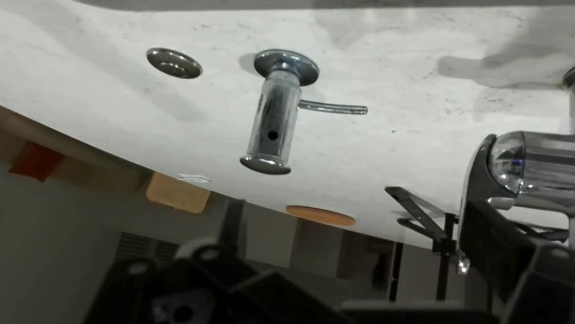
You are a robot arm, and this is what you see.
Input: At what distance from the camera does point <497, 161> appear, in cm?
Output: 23.1
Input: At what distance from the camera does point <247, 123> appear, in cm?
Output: 46.1
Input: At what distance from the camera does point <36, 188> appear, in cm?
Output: 541.0
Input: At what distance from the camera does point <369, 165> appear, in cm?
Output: 53.5
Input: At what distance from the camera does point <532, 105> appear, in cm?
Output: 29.4
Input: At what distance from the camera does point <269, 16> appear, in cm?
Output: 25.1
